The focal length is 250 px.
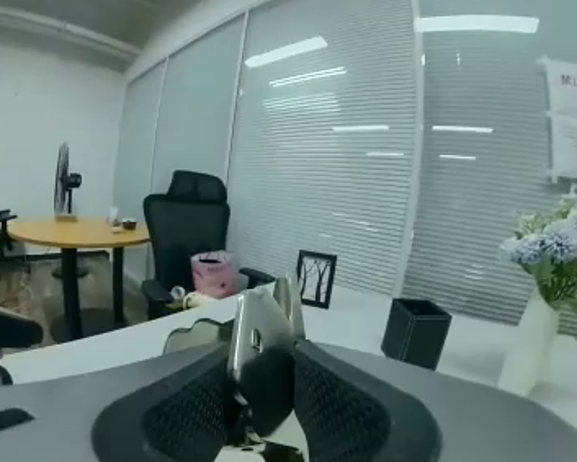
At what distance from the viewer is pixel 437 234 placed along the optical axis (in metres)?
0.909

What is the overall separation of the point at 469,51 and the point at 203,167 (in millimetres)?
1652

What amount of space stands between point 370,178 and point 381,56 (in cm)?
58.3

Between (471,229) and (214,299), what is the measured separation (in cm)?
117.1

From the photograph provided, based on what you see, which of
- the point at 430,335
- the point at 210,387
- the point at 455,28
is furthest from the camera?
the point at 455,28

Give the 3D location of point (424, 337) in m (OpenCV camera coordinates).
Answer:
(0.247, 0.192, 0.407)

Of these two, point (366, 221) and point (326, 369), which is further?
point (366, 221)

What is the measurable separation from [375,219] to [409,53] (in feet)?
2.500

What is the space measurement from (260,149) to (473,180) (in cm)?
105.6

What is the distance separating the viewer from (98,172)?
2569mm

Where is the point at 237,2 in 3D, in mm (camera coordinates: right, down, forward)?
(-354, -1751, 1447)

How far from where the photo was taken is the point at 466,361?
1.444ft

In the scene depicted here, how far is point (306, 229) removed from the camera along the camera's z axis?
122.2 cm

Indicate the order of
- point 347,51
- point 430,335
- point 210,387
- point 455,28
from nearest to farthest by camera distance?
1. point 210,387
2. point 430,335
3. point 455,28
4. point 347,51

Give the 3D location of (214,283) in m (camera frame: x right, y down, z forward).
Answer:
(-0.377, 0.273, 1.229)

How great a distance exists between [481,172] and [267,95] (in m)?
1.152

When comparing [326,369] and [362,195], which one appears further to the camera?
[362,195]

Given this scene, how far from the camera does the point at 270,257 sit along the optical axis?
1.345 metres

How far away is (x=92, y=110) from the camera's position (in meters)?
2.375

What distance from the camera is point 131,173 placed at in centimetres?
238.2

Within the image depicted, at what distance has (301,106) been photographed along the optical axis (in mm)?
1208

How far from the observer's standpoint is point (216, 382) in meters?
0.087

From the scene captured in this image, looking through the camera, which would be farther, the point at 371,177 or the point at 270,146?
the point at 270,146
